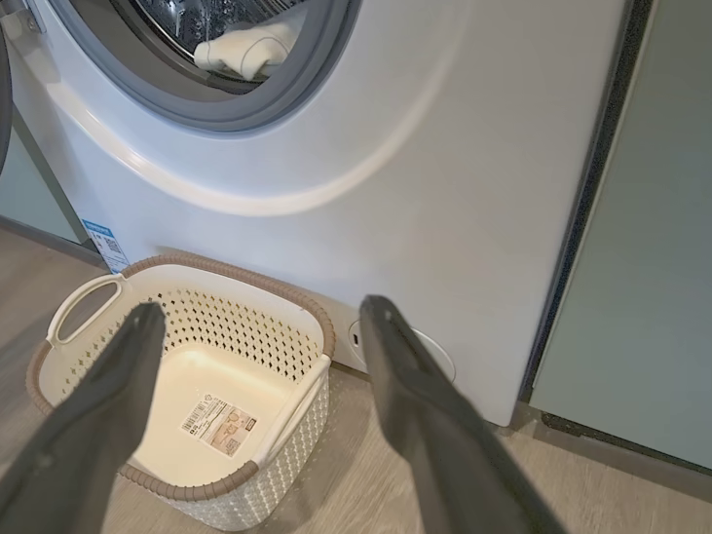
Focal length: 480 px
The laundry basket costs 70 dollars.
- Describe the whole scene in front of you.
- A white front-loading washing machine stands with its door open and a white cloth item inside the drum. A cream basket with a brownish rim sits on the wood-look floor in front of it, beyond two dark gripper fingers. Pale green panels flank the machine.
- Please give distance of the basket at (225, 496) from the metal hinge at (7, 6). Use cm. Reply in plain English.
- They're about 46.0 cm apart.
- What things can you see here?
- I can see a washing machine, a white cloth item, a basket with a label inside, pale green panels, a wood-look floor and two gripper fingers.
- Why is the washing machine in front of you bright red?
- It isn't red; it's white.
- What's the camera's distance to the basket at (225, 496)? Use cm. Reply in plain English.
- Depth: 33.8 cm.
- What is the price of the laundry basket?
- The laundry basket costs 70 dollars.
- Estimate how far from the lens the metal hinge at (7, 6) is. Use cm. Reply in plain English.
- Its depth is about 36.3 cm.
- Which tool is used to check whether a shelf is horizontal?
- A spirit level.
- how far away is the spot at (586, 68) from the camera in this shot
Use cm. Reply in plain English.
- Estimated at 24.1 cm.
